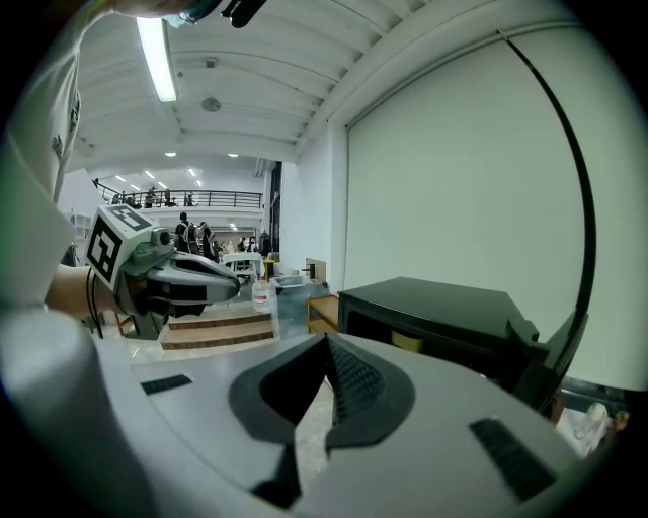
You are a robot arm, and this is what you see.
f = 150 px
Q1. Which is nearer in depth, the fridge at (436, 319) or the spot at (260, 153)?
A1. fridge at (436, 319)

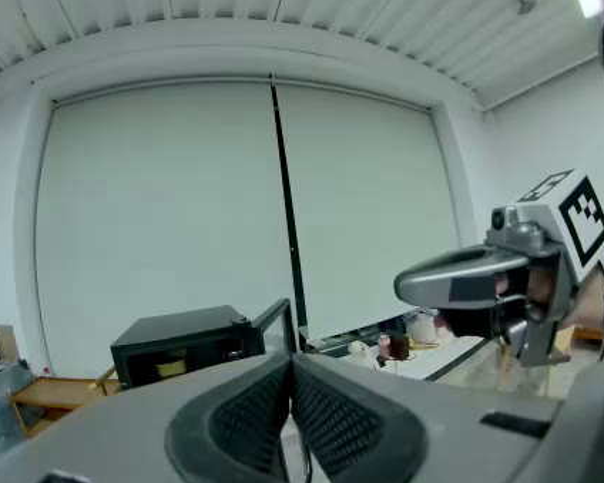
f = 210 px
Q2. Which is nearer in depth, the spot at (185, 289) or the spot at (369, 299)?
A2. spot at (185, 289)

